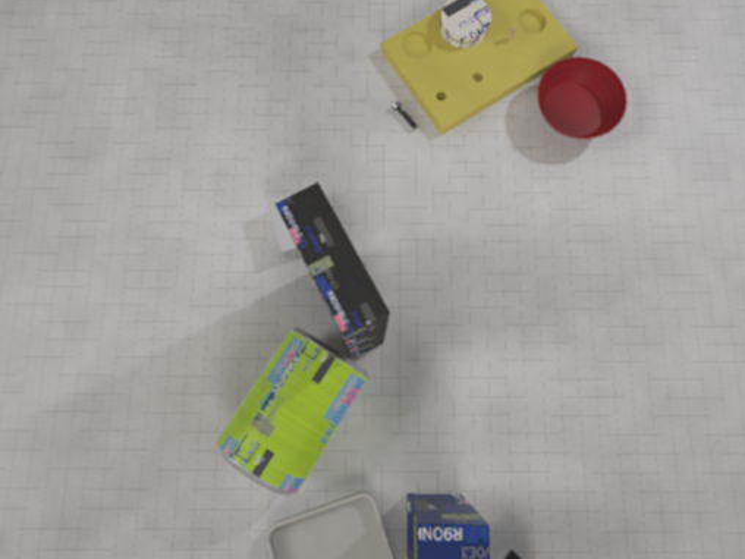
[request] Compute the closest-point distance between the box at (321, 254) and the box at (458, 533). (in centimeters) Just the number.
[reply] 11.9
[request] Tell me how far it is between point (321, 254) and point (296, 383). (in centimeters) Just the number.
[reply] 13.3
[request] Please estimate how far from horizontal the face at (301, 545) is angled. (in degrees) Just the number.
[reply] 0
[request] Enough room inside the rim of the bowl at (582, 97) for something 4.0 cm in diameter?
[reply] Yes
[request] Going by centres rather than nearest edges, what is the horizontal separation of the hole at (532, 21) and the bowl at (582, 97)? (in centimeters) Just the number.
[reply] 9.6
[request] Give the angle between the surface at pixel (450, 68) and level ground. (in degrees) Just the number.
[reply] 0
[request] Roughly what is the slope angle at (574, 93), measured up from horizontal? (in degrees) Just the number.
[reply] 0
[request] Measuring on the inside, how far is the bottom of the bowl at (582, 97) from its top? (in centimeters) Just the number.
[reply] 2.2
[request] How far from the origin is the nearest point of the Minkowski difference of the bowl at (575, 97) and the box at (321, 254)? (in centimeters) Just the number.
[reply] 22.5
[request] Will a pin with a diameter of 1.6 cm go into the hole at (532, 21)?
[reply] Yes
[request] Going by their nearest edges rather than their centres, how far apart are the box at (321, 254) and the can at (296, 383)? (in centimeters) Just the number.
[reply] 0.5
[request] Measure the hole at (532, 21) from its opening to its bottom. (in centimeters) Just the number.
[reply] 0.6
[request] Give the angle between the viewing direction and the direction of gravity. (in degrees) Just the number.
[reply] 12
